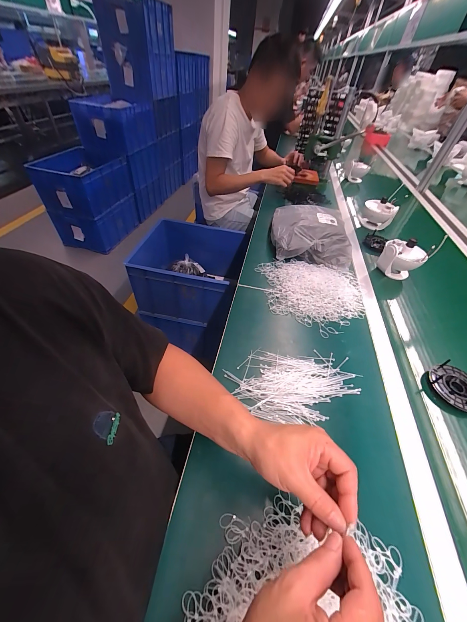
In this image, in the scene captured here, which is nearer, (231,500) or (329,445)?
(329,445)

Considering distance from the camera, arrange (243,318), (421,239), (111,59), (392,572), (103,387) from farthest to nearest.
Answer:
(111,59), (421,239), (243,318), (392,572), (103,387)

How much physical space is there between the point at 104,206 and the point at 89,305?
69.97 inches

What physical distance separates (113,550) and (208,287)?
813 millimetres

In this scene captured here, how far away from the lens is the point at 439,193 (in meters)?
2.046

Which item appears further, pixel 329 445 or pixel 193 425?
pixel 193 425

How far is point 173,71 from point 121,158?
0.765m

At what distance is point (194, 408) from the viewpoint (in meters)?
0.336

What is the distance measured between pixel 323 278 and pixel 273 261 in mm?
158

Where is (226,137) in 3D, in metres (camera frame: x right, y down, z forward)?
(-0.032, -0.737, 1.031)

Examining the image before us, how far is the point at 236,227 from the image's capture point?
127.5cm

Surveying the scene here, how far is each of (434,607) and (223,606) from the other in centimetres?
25.0

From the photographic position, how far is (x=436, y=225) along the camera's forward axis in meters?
1.306

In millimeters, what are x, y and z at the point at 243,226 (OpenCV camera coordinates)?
(51, -438, 1254)

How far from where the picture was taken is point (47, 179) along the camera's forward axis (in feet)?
4.919

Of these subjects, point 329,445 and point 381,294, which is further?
point 381,294

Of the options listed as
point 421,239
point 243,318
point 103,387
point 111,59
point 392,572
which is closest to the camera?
point 103,387

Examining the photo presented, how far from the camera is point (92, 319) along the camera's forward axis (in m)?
0.241

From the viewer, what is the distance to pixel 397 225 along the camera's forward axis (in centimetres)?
149.4

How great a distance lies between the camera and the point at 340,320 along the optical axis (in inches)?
23.74

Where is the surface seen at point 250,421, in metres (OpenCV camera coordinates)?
(0.022, 0.138, 0.303)

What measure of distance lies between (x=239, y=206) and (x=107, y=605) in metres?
1.382

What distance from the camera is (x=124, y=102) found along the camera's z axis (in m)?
1.732
